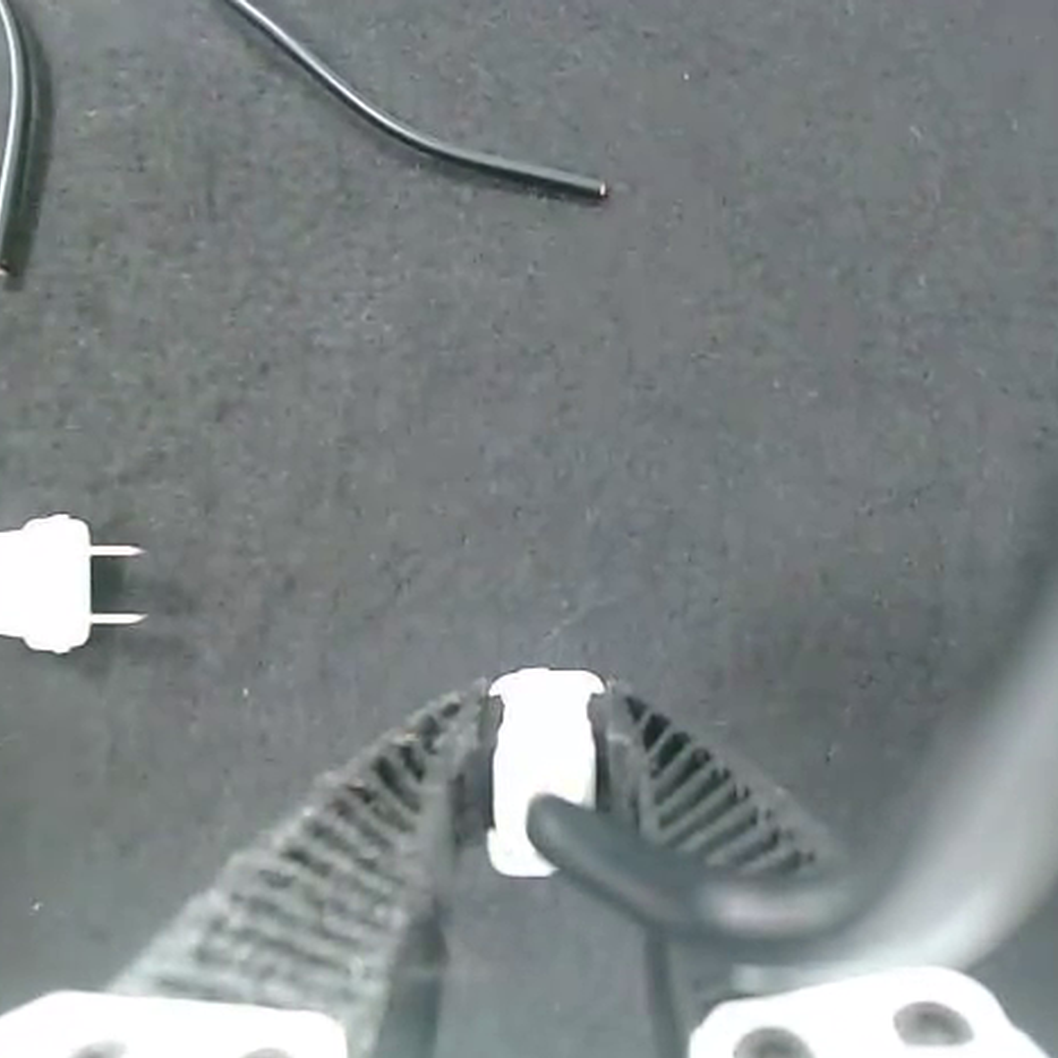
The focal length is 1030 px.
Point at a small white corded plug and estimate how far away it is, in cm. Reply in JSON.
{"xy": [16, 583], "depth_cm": 19.0}
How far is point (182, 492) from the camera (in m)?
0.198
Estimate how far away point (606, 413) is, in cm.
20.4
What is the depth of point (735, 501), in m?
0.201
